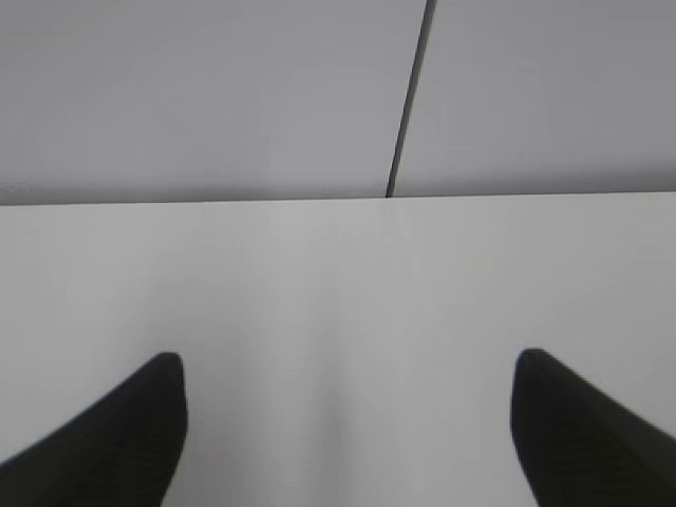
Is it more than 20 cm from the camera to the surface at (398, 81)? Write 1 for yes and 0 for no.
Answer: 1
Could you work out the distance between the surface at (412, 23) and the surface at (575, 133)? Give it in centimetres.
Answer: About 17.7 cm, straight-line.
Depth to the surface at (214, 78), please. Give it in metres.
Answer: About 0.365 m from the camera.
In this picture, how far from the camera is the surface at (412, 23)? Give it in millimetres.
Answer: Roughly 339 mm from the viewpoint.
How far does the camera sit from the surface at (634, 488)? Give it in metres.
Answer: The camera is 0.074 m from the surface at (634, 488).
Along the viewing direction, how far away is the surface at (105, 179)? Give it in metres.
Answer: The depth is 0.437 m.
